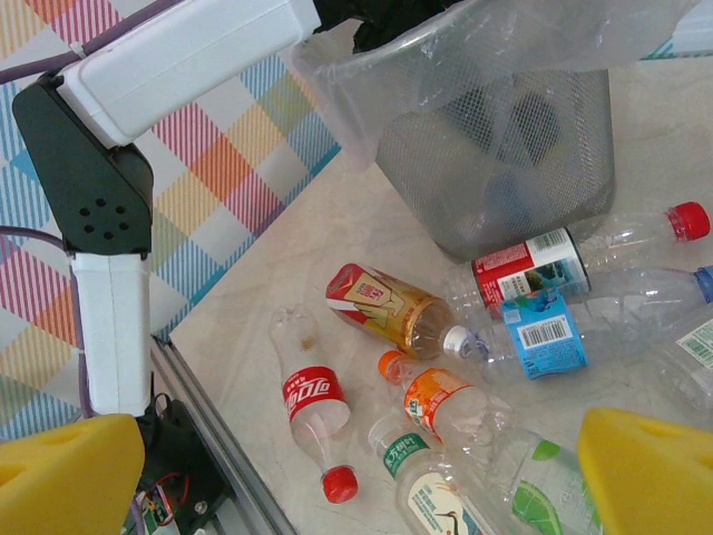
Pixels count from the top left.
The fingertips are 12 inches off the table.
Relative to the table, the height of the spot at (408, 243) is 0 inches.
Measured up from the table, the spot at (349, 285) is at 3 inches.
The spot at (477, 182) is 5 inches above the table.
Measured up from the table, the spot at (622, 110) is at 0 inches.
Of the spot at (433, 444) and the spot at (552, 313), the spot at (433, 444) is lower.
